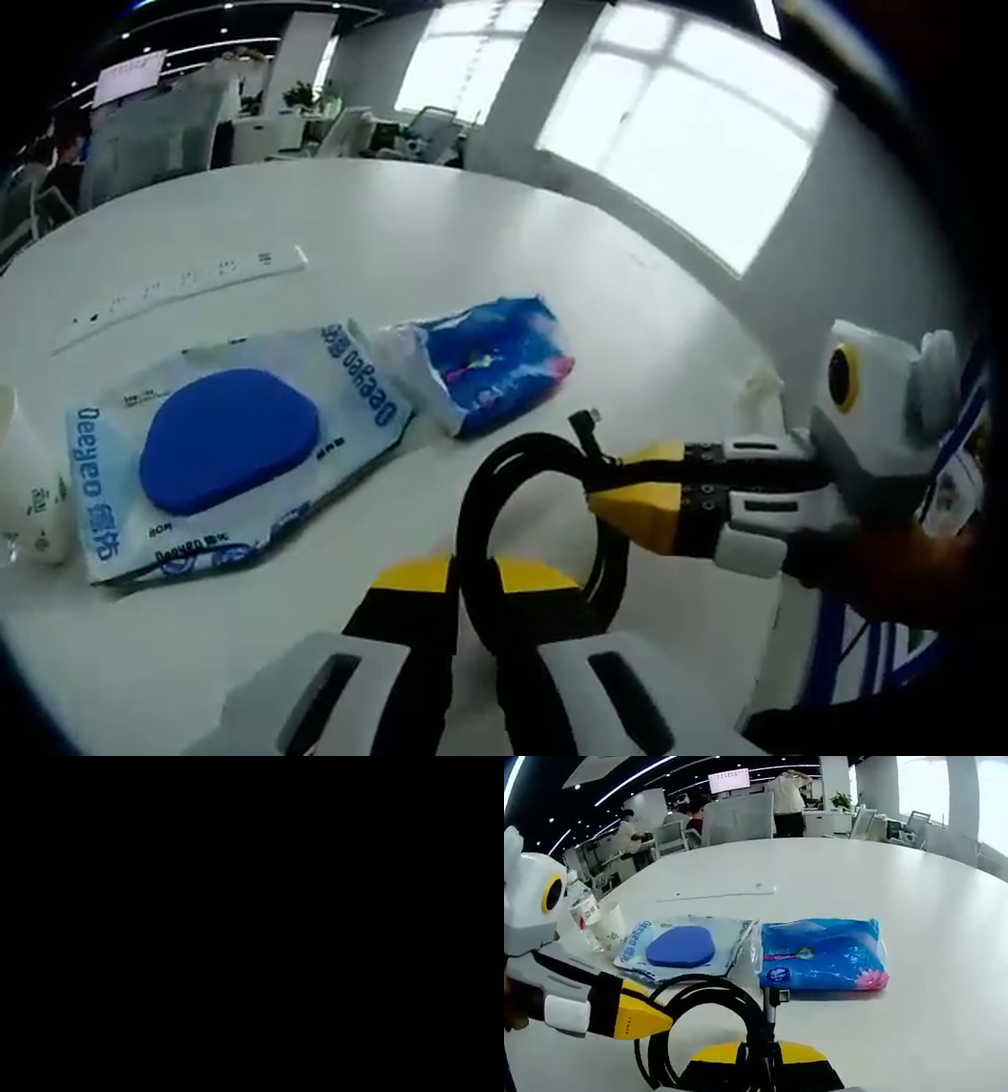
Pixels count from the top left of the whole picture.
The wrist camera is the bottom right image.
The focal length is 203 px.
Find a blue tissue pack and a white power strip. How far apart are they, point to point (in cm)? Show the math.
Blue tissue pack: at (822, 954), depth ≈ 20.6 cm
White power strip: at (719, 893), depth ≈ 41.9 cm
Offset across the image ≈ 19.6 cm
Depth offset = 41.9 - 20.6 = 21.3 cm
Total distance = √(offset across the image² + depth offset²) = √(19.6² + 21.3²) = 28.9 cm
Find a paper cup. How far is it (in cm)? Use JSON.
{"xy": [609, 930], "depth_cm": 26.8}
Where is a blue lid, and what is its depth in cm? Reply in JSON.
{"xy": [682, 947], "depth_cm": 27.0}
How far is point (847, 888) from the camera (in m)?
0.367
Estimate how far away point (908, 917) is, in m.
0.274
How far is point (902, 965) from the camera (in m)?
0.205
